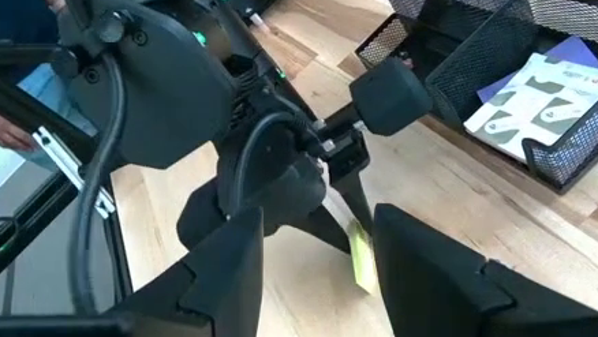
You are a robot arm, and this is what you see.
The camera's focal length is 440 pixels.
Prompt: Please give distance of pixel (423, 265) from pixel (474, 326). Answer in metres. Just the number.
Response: 0.016

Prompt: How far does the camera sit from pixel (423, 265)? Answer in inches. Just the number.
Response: 3.0

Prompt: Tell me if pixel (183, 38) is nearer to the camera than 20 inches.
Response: yes

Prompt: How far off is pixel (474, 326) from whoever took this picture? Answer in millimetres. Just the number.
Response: 63

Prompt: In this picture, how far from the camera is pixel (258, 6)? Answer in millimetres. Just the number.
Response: 623

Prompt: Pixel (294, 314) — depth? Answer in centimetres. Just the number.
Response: 33.9

